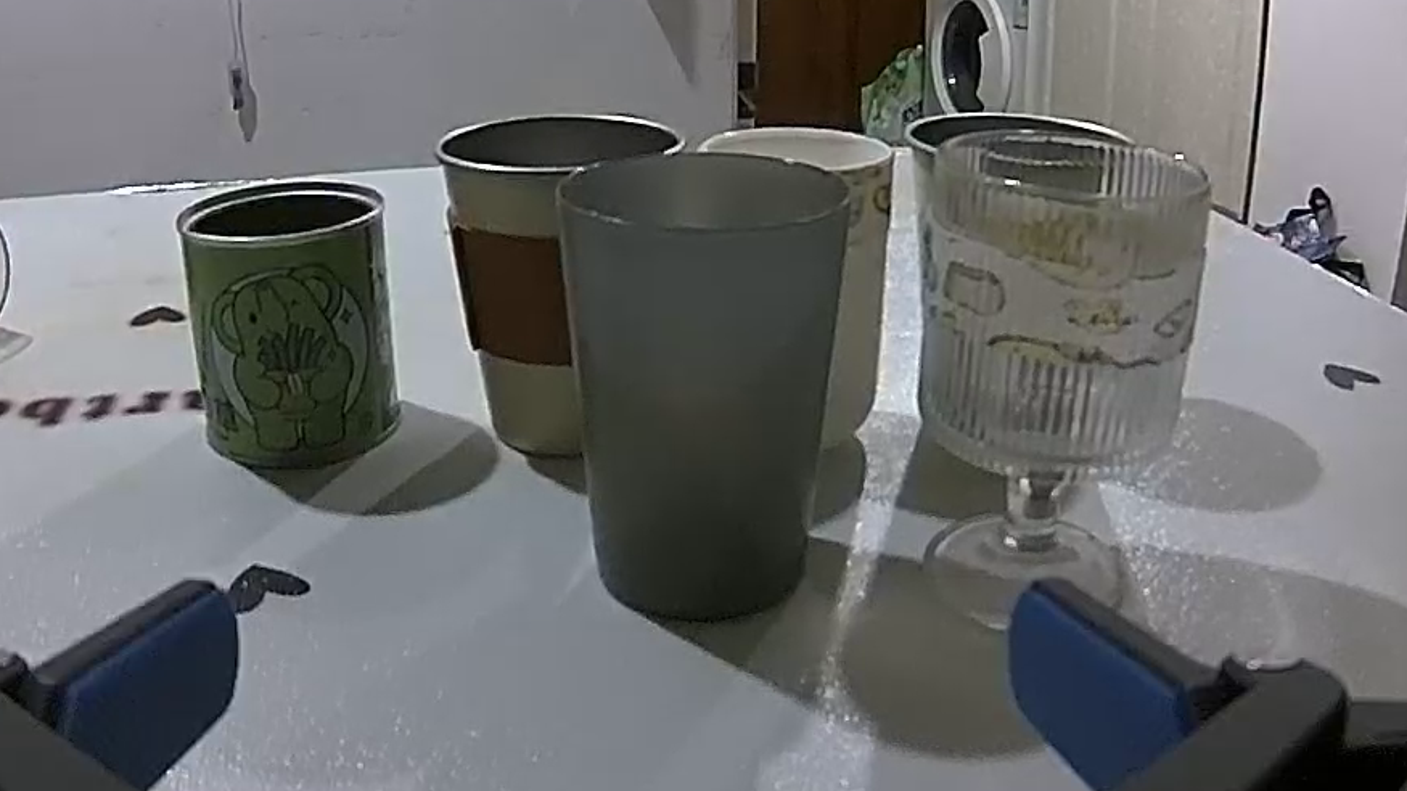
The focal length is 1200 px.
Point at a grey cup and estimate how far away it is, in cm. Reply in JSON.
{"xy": [701, 386], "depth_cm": 28.4}
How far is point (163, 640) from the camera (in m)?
0.110
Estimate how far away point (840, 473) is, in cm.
38.5
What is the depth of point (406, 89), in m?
1.331
